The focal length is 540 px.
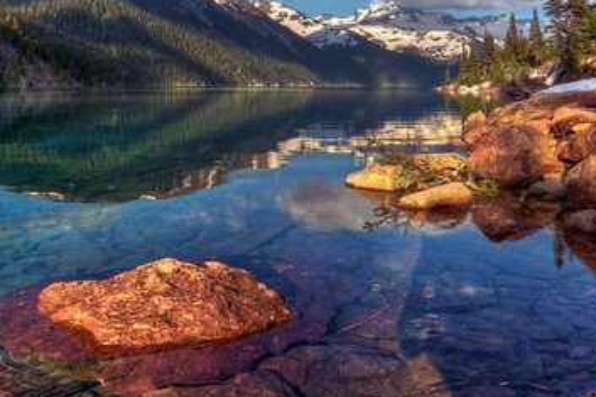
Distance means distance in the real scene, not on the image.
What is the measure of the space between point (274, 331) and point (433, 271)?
447 centimetres

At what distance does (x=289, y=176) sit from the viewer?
23025mm

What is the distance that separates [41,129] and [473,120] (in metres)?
32.0

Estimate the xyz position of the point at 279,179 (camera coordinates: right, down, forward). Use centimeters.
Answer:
(-79, -76, 2220)

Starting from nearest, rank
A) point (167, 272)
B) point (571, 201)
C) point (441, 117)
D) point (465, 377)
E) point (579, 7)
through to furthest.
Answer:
point (465, 377) < point (167, 272) < point (571, 201) < point (441, 117) < point (579, 7)

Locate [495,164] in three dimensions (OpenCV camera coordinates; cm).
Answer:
(719, -124, 2045)

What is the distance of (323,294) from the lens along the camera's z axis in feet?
33.7

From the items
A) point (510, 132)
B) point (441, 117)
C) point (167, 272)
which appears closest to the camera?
point (167, 272)

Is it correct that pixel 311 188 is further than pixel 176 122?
No

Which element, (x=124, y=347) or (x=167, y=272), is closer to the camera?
(x=124, y=347)

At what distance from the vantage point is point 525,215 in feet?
54.6

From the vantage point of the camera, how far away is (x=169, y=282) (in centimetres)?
899

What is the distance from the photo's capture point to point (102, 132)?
39.4 m

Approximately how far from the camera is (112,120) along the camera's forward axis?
50259 mm

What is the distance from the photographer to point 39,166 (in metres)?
24.0

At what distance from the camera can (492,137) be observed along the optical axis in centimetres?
2177

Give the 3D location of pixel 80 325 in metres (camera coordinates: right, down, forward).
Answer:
(-3.36, 1.95, 8.18)

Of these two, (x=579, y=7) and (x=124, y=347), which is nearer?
(x=124, y=347)

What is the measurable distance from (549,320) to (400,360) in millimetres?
3107

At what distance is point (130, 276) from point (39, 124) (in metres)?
40.8

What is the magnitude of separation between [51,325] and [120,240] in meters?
5.17

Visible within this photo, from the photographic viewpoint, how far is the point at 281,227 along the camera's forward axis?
15085mm

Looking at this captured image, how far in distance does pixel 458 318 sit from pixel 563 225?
767cm
